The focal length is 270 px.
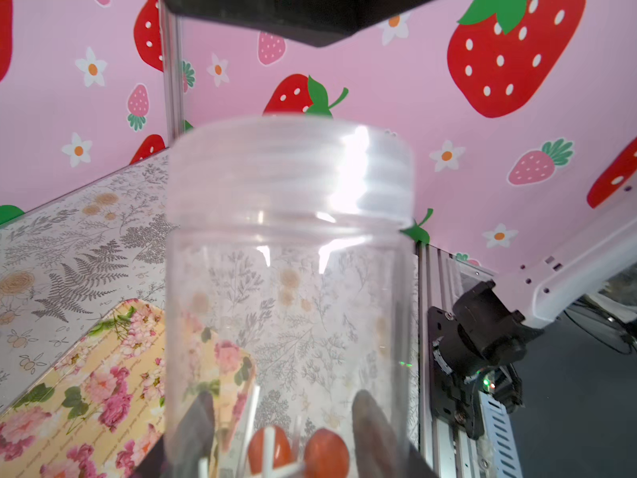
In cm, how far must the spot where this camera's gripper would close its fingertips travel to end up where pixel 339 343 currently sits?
2.8

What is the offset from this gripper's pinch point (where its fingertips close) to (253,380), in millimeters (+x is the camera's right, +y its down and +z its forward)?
(-10, -10, -9)

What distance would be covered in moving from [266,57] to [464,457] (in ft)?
2.423

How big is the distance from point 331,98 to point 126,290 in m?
0.527

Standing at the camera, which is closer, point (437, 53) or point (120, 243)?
point (120, 243)

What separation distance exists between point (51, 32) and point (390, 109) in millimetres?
610

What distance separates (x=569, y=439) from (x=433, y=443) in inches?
8.90

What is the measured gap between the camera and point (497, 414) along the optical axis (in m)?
0.416

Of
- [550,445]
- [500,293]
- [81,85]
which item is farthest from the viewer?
[81,85]

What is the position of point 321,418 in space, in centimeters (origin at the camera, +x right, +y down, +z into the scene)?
(0.0, 5.3, 8.4)

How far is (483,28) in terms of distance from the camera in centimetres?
48.1

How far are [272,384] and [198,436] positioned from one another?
0.025m

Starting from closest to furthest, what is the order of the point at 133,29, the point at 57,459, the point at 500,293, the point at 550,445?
the point at 57,459, the point at 500,293, the point at 550,445, the point at 133,29

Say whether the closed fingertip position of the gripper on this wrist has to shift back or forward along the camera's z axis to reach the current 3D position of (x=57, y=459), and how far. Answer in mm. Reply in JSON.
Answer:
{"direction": "forward", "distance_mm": 132}

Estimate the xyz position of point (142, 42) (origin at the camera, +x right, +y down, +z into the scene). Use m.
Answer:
(-0.389, -0.406, 0.556)

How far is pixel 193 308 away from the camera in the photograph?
0.091 metres

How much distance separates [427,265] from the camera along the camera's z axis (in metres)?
0.641

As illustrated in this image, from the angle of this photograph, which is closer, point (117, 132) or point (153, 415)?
point (153, 415)

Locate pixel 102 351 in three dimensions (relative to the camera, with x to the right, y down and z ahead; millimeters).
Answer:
(-275, 134, 304)

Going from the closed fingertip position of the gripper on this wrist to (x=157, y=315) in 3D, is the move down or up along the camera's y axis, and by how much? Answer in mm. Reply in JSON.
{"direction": "down", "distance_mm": 51}

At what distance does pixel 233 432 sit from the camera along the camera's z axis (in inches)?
2.96

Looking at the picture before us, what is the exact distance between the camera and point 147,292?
1.252 feet

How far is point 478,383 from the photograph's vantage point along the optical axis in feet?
1.444

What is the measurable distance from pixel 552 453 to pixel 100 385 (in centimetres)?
60.5

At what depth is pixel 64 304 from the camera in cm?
33.0

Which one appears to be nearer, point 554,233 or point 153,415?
point 153,415

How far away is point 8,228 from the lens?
0.383 metres
